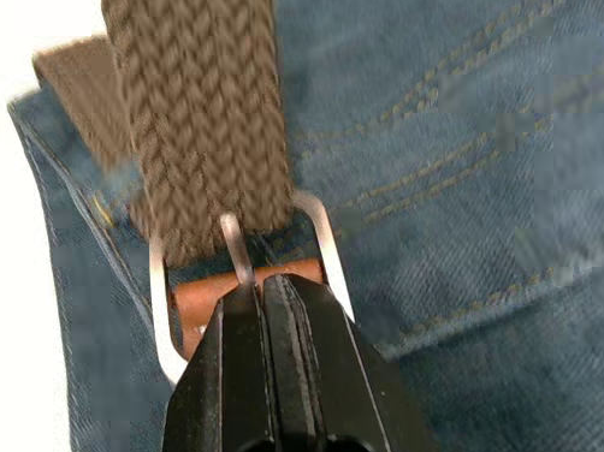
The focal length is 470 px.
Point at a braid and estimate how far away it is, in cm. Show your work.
Position in the image: (199, 105)
Opposite edges: (125, 114), (280, 98)
Span in the image = √((280 - 125)² + (114 - 98)²) = 156 px
Actual span ≈ 3.1 cm
Depth = focal length × actual span / span in the image = 470 × 3.1 / 156 = 9.3 cm
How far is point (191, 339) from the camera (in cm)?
9.8
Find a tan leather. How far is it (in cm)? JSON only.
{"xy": [203, 299], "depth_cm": 9.4}
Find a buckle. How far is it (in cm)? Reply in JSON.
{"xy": [325, 236], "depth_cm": 9.5}
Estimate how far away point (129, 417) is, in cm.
11.0
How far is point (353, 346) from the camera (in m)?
0.068
